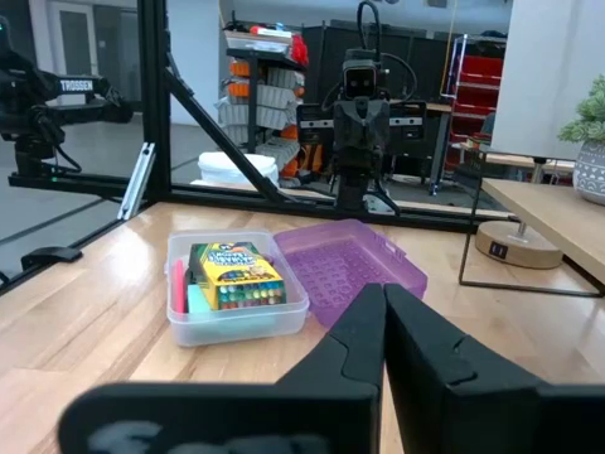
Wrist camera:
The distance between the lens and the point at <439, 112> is 11.8 ft.
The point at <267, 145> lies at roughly 9.8 ft from the camera.
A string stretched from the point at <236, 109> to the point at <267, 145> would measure 1.4 ft.
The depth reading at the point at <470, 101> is 12.8 ft.
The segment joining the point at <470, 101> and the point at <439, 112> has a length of 1.8 ft.
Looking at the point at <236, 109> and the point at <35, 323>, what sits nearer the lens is the point at <35, 323>.
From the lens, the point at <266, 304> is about 1.3 ft away.
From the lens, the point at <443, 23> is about 12.9 ft away.
